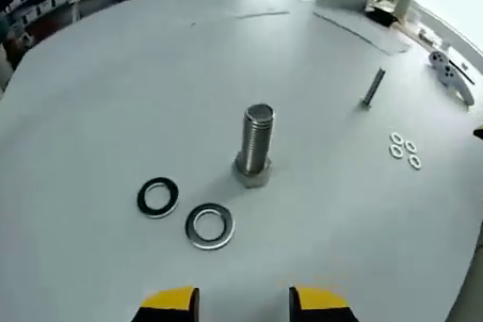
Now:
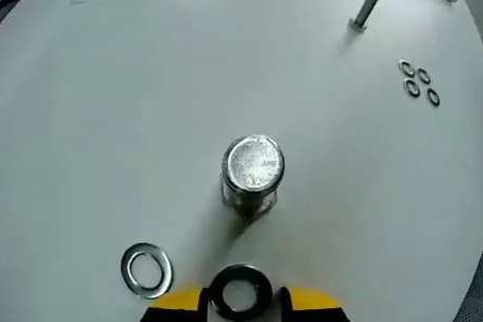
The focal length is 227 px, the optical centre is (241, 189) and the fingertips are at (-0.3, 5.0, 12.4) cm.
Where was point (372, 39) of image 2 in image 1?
[375, 116]
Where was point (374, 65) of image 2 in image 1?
[370, 132]
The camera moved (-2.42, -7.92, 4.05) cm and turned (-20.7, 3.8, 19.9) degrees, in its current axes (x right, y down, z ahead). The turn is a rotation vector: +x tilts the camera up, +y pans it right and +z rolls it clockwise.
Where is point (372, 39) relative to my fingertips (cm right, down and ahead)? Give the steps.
Same point in image 1: (375, 116)
Lens distortion: too large to triangulate
Estimated depth ≈ 15.1 cm
Right of the camera ≈ 12.3 cm
Down from the camera ≈ -14.0 cm
From the fingertips = (right, down, depth) - fingertips = (12.3, -14.0, 15.1) - (-0.3, 5.0, 12.4) = (12.6, -19.0, 2.7) cm
Between the fingers? no
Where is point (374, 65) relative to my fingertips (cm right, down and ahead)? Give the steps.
Same point in image 1: (370, 132)
Lens distortion: too large to triangulate
Estimated depth ≈ 14.7 cm
Right of the camera ≈ 11.4 cm
Down from the camera ≈ -10.5 cm
From the fingertips = (right, down, depth) - fingertips = (11.4, -10.5, 14.7) - (-0.3, 5.0, 12.4) = (11.7, -15.5, 2.3) cm
Between the fingers? no
